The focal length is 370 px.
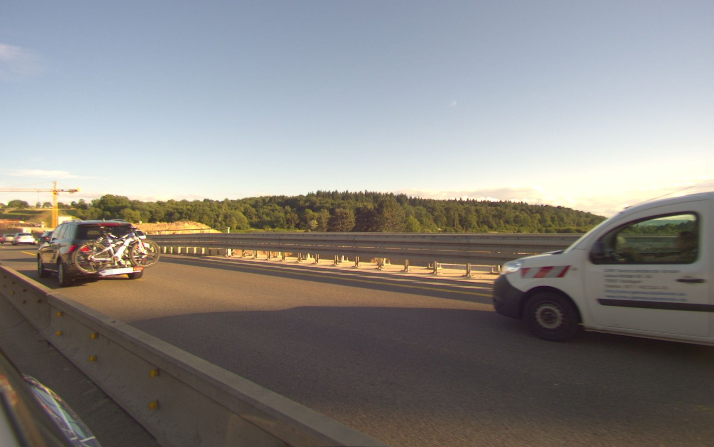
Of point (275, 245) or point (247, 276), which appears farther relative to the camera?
point (275, 245)

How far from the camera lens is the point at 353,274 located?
11.6 meters

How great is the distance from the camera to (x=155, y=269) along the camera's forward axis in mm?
8448

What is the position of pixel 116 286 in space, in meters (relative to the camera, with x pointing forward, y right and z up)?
(9.66, -6.12, -1.62)

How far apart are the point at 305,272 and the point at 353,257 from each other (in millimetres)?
1682

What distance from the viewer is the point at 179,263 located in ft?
29.0

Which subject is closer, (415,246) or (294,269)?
(415,246)

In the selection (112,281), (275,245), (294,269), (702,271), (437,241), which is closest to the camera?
(702,271)

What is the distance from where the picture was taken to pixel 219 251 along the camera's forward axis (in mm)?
19782

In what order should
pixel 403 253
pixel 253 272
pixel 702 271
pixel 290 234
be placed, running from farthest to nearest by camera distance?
pixel 290 234 → pixel 253 272 → pixel 403 253 → pixel 702 271

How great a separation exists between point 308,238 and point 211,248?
728cm

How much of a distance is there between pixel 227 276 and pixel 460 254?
273 inches

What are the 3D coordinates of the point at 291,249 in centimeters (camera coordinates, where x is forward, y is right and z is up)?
(1455, -234, -103)

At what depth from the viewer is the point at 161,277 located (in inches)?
330

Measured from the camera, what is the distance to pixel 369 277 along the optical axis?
35.8 feet

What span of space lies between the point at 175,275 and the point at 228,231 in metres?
11.2

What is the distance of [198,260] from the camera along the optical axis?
18.2 m

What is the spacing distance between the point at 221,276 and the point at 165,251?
2578 millimetres

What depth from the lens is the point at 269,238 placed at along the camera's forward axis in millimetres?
15469

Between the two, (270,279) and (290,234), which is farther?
(290,234)

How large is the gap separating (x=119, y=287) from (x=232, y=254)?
336 inches

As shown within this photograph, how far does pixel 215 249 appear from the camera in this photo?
1838 cm

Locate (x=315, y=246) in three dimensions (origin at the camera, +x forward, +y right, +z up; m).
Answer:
(13.70, -1.31, -0.87)
